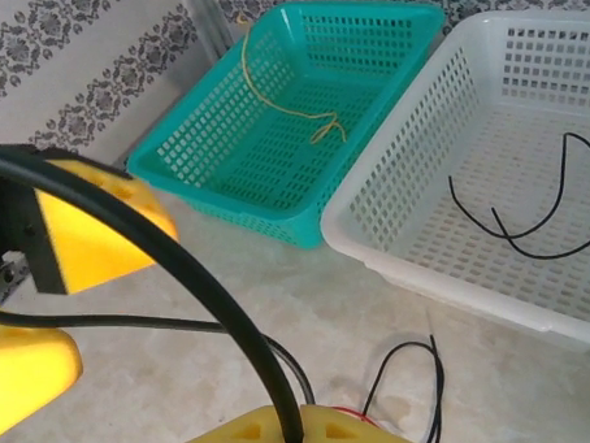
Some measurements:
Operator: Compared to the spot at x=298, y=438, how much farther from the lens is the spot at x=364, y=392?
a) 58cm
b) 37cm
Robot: b
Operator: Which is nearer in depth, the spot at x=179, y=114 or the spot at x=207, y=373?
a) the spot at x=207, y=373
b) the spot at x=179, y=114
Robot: a
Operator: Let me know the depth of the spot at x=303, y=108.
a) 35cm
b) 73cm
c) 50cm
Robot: b
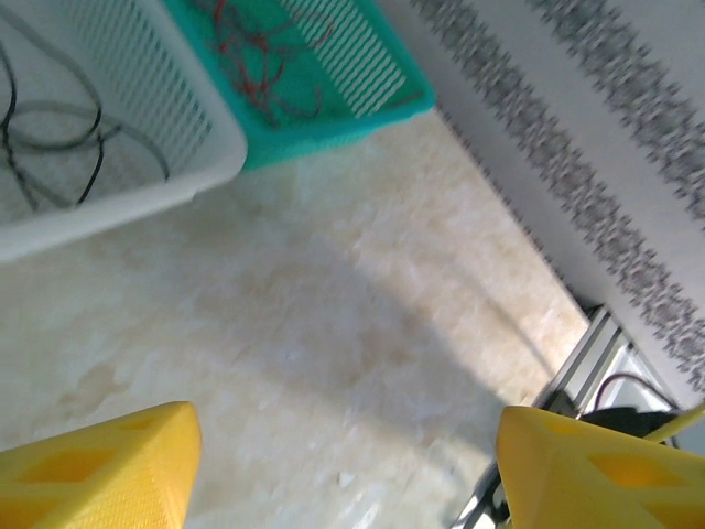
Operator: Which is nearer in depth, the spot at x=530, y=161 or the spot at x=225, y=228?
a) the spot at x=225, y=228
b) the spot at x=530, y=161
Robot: a
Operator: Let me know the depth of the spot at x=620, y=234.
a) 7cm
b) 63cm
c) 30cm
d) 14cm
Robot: b
